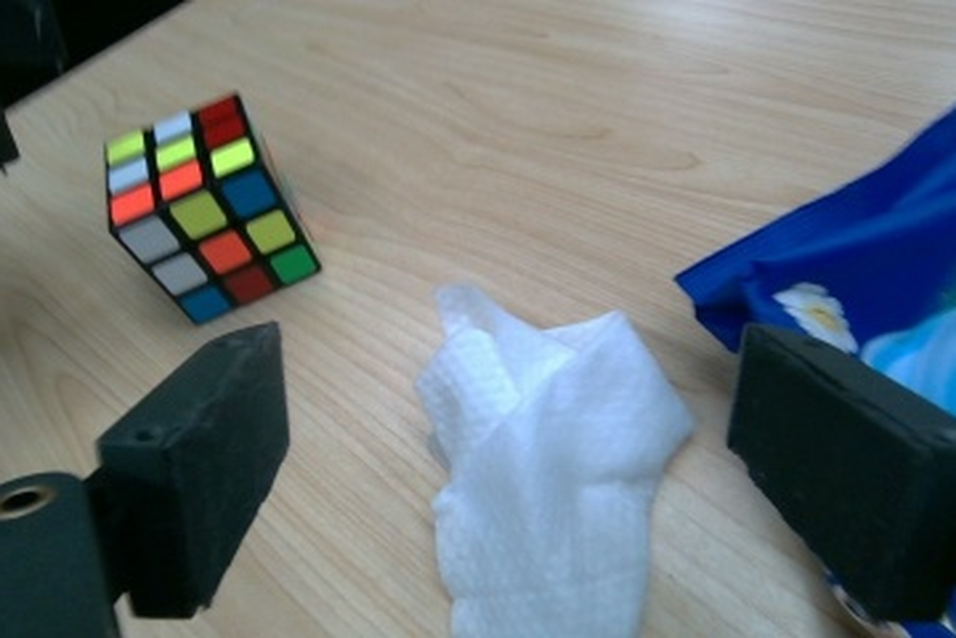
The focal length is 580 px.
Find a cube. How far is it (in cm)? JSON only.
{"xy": [197, 206], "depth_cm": 19.6}
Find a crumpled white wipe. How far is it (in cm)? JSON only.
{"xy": [551, 450], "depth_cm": 14.8}
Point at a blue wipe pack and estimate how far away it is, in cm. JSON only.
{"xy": [856, 251], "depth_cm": 14.4}
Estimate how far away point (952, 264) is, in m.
0.147
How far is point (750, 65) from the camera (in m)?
0.263
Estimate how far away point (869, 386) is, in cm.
7.1
